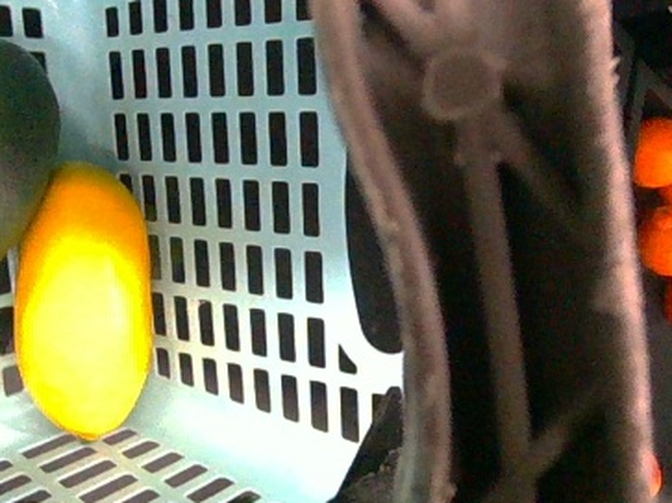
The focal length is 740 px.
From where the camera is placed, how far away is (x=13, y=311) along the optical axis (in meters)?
0.33

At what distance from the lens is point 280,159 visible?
11.36 inches

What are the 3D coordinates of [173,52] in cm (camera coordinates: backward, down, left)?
(-31.0, -8.2, 6.7)

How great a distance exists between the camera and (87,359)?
11.79 inches

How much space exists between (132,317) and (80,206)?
4.9 cm

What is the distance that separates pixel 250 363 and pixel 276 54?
5.07 inches

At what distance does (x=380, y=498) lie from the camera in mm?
80

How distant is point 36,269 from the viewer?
0.29 m

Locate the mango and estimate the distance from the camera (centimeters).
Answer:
(84, 304), 29.5 centimeters

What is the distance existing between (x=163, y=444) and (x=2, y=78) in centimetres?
16.9

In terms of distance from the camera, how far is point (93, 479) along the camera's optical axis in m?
0.30

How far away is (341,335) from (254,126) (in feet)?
0.29

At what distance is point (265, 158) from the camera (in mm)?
293

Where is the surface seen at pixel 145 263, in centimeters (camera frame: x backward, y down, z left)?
(-31.6, 0.5, 8.0)

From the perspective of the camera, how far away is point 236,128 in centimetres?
29.9
